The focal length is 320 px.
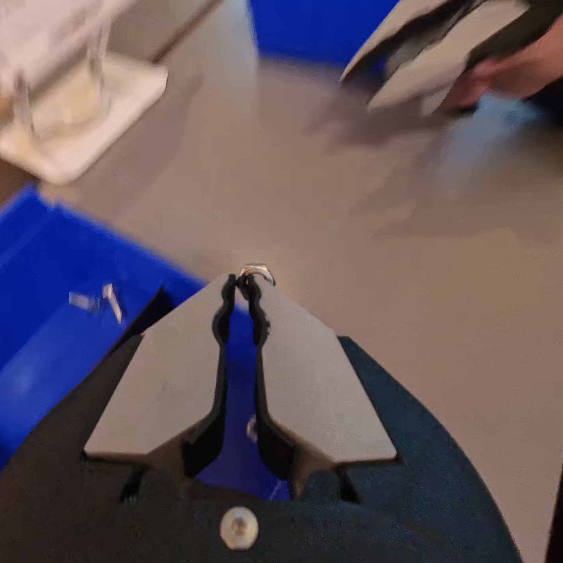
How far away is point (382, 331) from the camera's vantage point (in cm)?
28.5

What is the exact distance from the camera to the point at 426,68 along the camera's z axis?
0.823ft

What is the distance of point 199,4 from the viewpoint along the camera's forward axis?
57.0 centimetres

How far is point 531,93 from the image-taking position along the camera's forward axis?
333 mm

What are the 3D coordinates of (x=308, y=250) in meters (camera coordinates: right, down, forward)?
(0.024, -0.029, 0.327)

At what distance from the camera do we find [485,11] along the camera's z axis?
250 millimetres

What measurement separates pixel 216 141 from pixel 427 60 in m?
0.244

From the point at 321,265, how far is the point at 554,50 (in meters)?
0.239

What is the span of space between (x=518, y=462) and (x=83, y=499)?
0.285 metres

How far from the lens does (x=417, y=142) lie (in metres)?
0.391

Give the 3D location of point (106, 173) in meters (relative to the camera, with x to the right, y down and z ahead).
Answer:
(-0.226, -0.136, 0.393)

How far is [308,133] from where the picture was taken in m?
0.408

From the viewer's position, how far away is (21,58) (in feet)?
0.928

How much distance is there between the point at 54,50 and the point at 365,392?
15.98 inches

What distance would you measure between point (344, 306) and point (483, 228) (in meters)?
0.153

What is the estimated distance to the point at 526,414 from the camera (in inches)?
9.88

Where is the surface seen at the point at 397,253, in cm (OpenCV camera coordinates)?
(10.6, -2.3, 32.2)
